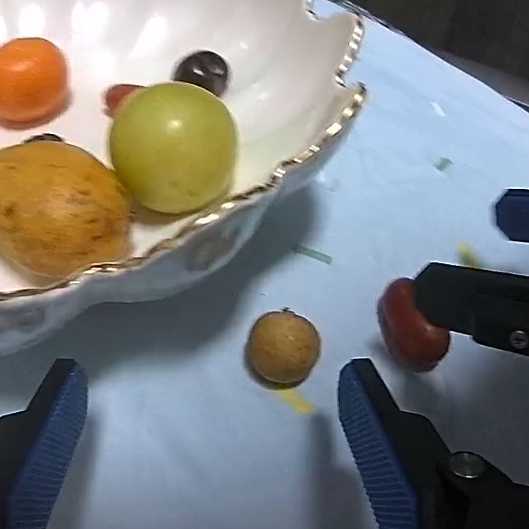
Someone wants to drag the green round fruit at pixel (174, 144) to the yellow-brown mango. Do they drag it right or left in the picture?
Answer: left
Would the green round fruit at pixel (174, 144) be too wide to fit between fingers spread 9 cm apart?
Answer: no
